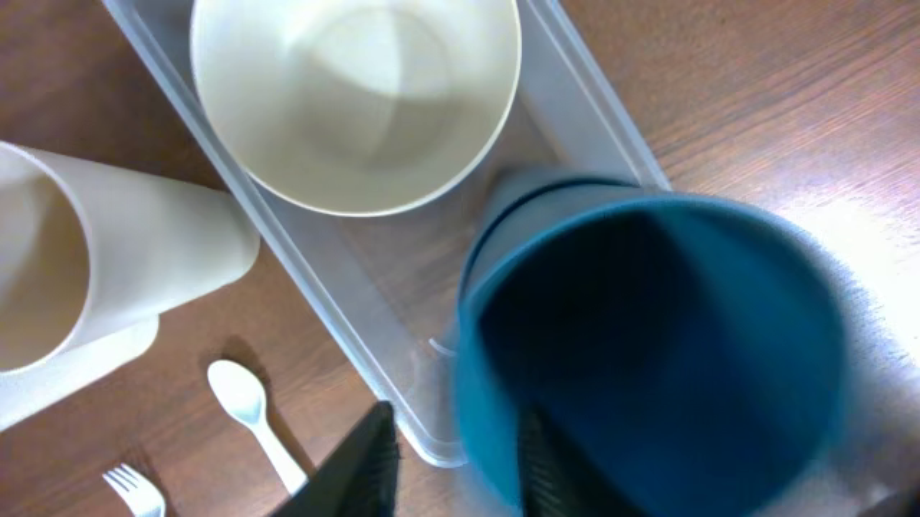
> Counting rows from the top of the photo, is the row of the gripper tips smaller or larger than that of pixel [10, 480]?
smaller
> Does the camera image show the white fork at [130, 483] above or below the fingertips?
below
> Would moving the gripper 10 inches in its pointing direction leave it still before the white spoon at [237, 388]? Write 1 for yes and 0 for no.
0
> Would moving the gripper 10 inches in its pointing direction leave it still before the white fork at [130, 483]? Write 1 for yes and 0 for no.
0
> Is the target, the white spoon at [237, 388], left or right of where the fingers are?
left
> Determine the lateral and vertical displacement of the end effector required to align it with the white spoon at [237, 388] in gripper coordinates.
16.5 centimetres left; 16.4 centimetres down
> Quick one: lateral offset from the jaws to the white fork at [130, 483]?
25.4 centimetres left
